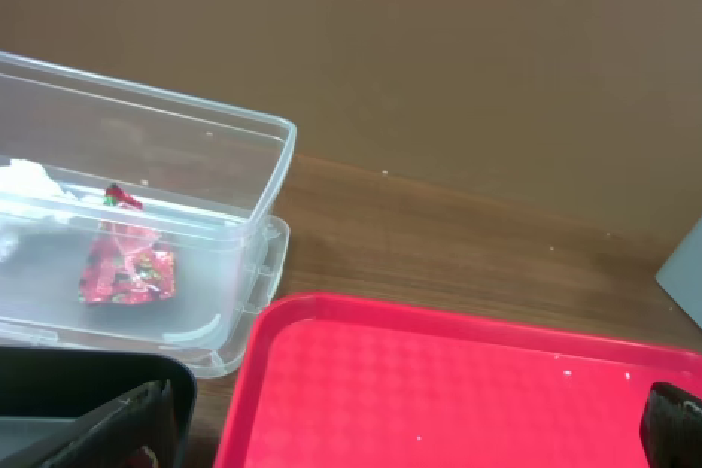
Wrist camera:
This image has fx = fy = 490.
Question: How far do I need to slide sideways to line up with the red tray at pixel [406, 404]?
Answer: 3 mm to the left.

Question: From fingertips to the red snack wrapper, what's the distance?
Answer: 224 mm.

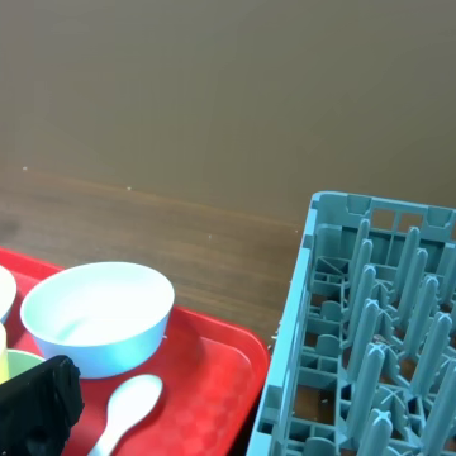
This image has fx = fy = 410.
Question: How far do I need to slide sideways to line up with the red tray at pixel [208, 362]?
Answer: 58 mm to the left.

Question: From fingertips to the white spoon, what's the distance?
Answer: 253 mm.

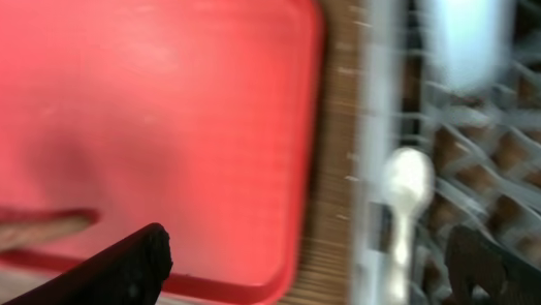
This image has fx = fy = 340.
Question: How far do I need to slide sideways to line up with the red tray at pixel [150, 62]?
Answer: 150 mm to the left.

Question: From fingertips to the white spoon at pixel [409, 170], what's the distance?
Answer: 175 mm.

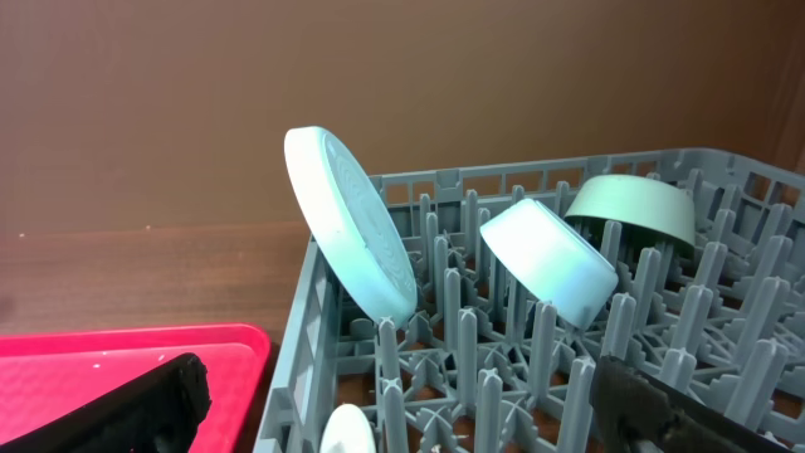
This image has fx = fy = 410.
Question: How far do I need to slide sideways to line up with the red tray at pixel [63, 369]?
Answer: 308 mm to the left.

